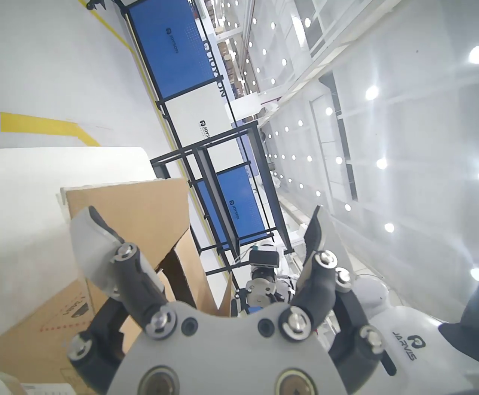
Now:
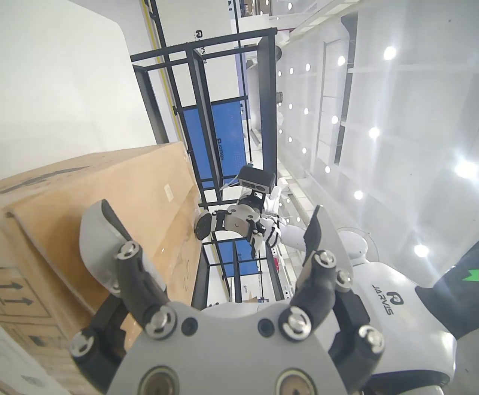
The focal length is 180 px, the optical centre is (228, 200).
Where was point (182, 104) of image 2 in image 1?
[196, 178]
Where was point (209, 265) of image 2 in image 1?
hidden
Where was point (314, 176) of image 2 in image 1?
[336, 217]
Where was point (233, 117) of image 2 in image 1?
[241, 177]
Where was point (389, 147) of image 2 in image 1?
[402, 173]
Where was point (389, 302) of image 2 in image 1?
[411, 347]
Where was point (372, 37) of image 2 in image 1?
[351, 86]
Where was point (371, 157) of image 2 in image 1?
[388, 187]
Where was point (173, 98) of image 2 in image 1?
[188, 173]
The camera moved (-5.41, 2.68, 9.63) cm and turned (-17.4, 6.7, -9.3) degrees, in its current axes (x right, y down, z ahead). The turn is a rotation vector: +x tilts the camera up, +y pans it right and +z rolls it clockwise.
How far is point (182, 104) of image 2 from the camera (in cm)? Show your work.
Same point in image 1: (196, 178)
Lens distortion: small
Without the rotation = (196, 178) rotated by (17.4, -6.7, 9.3) degrees = (179, 109)
Parallax in y = 109 - 104 = 5 px, too small to triangulate
Depth by eye: about 267.7 cm
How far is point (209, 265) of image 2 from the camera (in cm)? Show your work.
Same point in image 1: hidden, so can't triangulate
Depth by eye: about 194.5 cm
